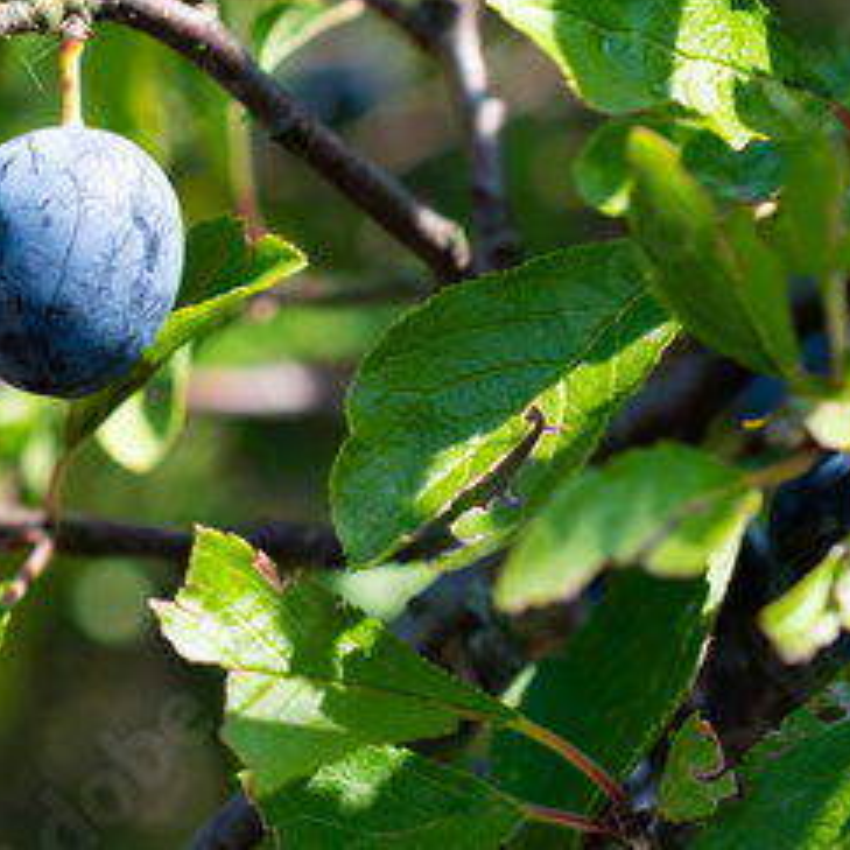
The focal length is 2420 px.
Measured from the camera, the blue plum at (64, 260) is 0.121 m away.
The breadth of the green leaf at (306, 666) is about 0.010 m.
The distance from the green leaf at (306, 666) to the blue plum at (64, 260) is 0.023 m.
